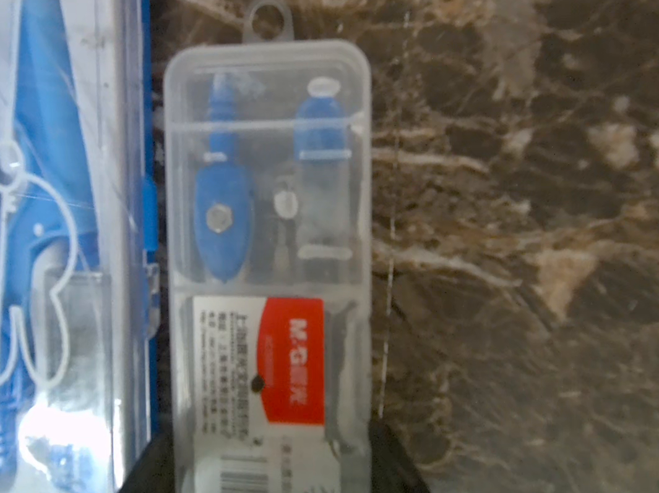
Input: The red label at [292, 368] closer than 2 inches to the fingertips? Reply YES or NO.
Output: YES
